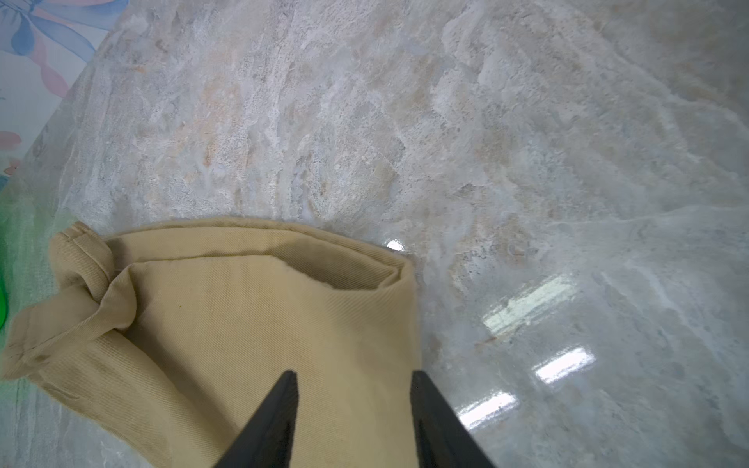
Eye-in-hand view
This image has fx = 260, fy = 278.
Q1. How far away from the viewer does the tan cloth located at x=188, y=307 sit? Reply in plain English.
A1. Approximately 262 millimetres.

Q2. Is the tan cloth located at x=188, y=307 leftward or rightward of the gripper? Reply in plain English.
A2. Left, that's it.

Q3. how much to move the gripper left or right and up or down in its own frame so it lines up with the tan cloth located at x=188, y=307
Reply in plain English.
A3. It's 173 millimetres left and 90 millimetres down.

